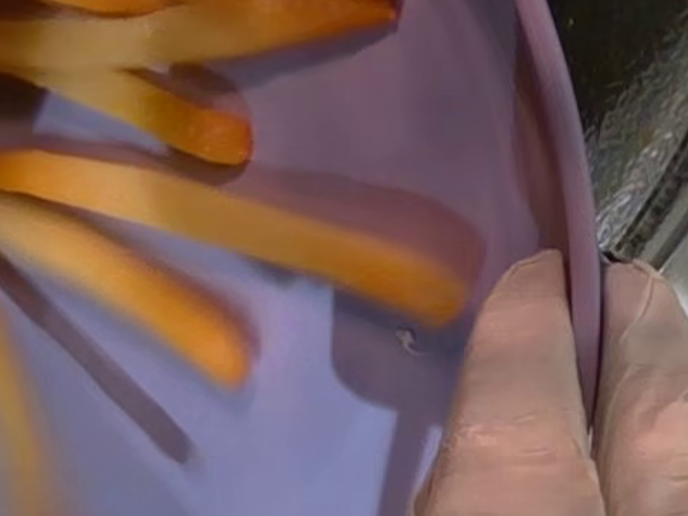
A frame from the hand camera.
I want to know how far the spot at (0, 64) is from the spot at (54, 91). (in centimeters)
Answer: 1.0 cm
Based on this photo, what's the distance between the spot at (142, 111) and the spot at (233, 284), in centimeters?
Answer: 3.5 cm
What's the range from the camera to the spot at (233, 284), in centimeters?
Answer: 18.0 cm
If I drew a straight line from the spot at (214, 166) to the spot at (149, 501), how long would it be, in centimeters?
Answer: 6.9 cm
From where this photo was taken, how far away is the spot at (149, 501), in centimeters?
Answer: 19.0 cm
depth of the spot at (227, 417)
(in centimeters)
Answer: 18.2 cm
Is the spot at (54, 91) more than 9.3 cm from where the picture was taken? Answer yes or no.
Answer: yes
